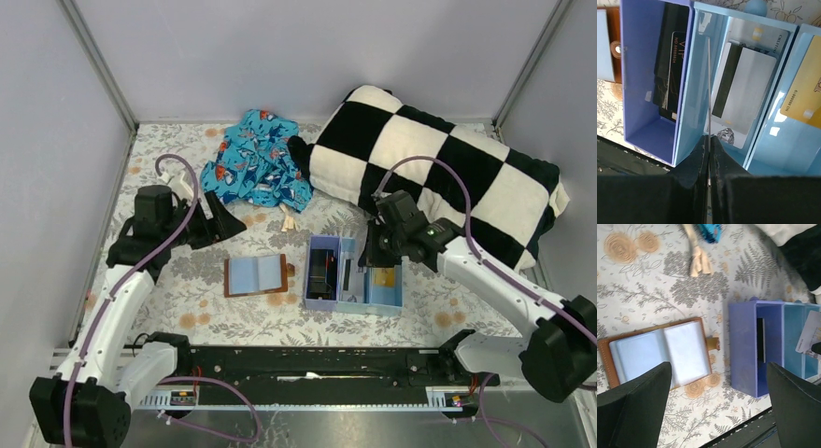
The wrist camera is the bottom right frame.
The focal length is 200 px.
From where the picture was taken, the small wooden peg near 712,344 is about 36 cm away.
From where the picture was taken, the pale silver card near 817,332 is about 37 cm away.
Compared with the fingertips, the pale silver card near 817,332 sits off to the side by 18 cm right.
